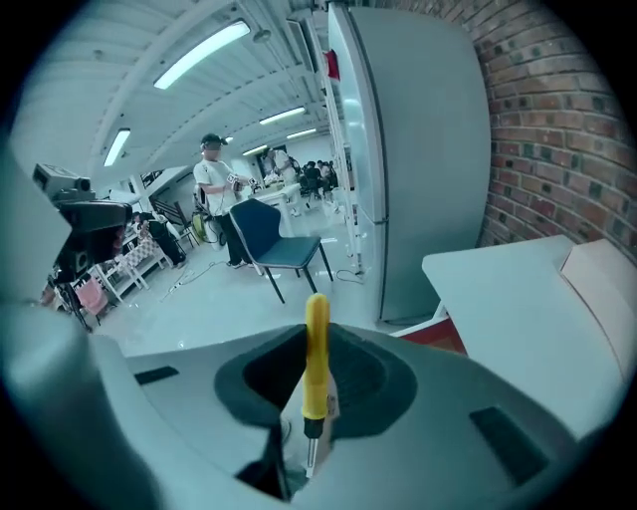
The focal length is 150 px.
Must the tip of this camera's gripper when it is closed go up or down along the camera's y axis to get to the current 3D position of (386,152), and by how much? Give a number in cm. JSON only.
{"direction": "up", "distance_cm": 37.2}

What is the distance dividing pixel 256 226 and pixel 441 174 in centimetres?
104.8

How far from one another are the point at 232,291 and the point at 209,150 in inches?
56.47

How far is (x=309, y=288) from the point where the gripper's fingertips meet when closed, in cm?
120.9

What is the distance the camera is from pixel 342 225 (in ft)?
7.48

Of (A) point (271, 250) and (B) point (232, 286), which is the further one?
(B) point (232, 286)

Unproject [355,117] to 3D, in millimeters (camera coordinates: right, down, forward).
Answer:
(140, -495, 429)

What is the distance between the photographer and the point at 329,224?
7.965 ft

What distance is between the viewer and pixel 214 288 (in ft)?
5.19

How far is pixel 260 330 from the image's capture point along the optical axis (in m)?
1.01

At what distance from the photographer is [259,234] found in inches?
40.31

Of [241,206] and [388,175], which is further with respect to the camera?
[241,206]

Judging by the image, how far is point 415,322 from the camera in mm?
791

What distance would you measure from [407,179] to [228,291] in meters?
1.79

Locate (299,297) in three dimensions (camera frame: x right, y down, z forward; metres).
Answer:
(-0.153, 0.371, 1.220)

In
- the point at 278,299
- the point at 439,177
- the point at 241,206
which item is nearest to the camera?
the point at 439,177

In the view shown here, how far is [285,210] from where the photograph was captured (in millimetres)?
1200

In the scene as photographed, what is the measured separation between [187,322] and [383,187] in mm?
1965

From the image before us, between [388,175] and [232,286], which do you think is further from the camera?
[232,286]

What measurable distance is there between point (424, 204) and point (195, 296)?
2.29 metres

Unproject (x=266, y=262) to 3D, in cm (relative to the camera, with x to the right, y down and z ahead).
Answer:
(-34.2, 6.4, 97.3)

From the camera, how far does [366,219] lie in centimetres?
64.3

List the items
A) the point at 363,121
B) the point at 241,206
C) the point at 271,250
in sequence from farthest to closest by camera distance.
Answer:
the point at 271,250 > the point at 241,206 > the point at 363,121

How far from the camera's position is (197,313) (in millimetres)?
1271

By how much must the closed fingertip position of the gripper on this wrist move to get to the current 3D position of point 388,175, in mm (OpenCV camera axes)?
(243, -309, 334)

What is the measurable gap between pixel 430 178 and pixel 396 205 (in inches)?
6.24

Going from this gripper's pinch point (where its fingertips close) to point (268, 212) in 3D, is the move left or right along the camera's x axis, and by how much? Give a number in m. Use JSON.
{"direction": "left", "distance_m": 0.376}
